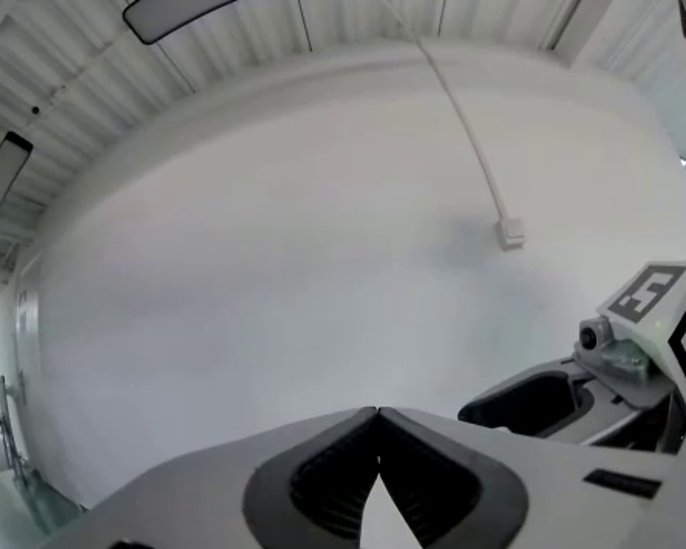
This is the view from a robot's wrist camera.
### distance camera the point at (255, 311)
About 29.9 in.

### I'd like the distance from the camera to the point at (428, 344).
About 25.7 in.

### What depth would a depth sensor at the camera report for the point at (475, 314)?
About 25.4 in.

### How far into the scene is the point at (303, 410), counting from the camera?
About 26.4 in.

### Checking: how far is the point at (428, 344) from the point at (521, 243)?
About 18.9 in.

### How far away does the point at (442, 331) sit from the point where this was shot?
About 25.7 in.

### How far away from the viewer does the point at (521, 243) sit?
About 26.1 in.

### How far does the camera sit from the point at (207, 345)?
About 30.1 in.

